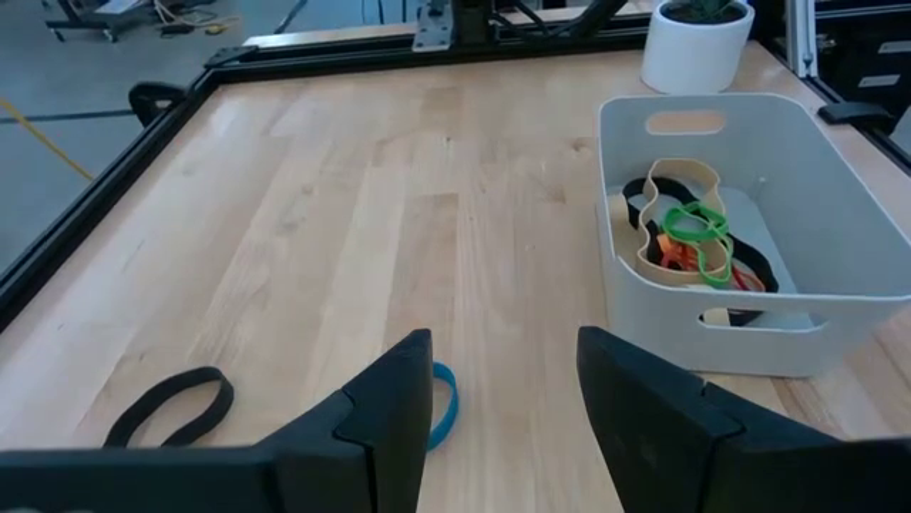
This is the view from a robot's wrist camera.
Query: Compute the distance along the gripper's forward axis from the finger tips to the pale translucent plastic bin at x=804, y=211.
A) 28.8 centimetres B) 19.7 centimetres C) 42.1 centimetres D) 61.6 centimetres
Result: B
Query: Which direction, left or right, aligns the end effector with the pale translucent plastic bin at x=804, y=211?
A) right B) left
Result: A
